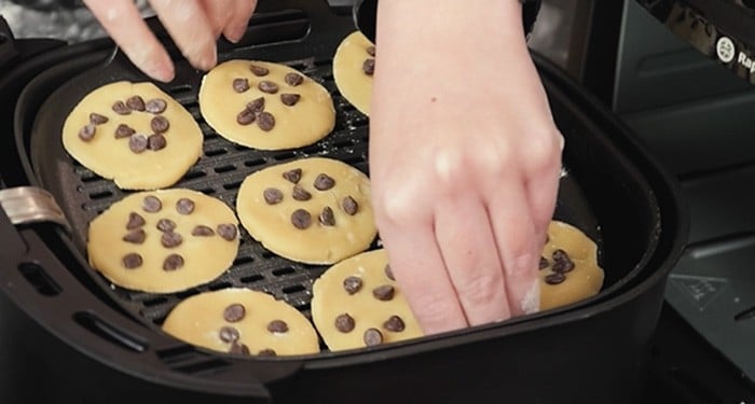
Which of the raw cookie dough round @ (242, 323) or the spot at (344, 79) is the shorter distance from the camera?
the raw cookie dough round @ (242, 323)
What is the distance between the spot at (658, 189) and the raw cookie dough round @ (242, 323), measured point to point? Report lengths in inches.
~7.4 in
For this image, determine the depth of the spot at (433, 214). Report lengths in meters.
~0.663 m
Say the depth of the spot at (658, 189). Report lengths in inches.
~30.7 in
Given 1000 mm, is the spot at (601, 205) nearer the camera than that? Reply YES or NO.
YES
